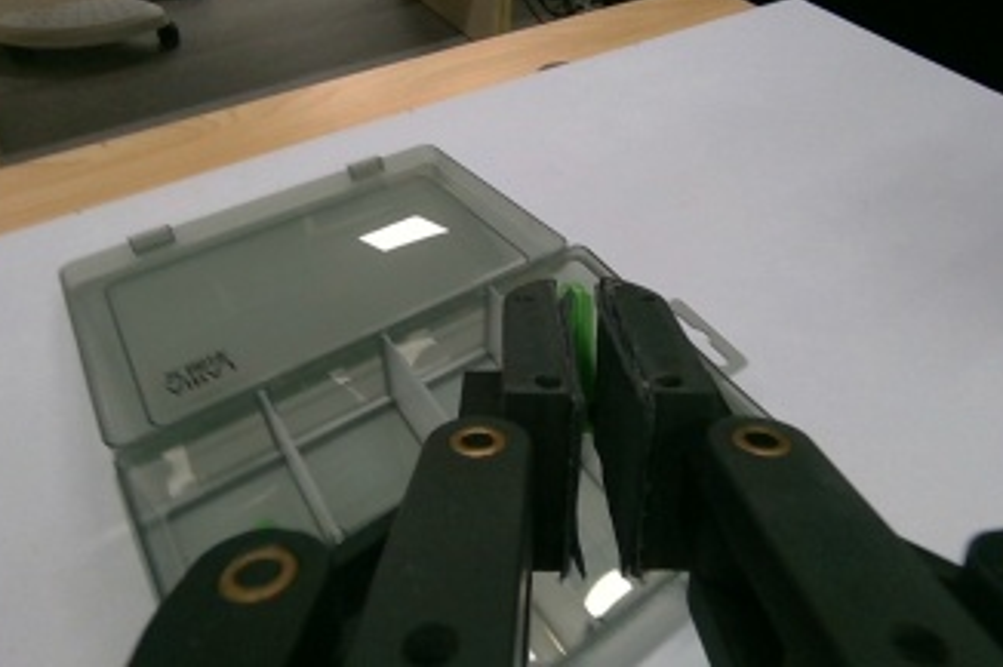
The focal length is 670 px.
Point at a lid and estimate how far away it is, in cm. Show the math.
Location: (232, 293)
Opposite edges: (84, 356), (510, 203)
Apparent size = √((510 - 84)² + (356 - 203)²) = 453 px
Real size ≈ 20.3 cm
Depth = focal length · real size / apparent size = 670 · 20.3 / 453 = 30.0 cm
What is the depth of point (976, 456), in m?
0.28
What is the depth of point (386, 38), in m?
1.76
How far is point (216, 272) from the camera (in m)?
0.32
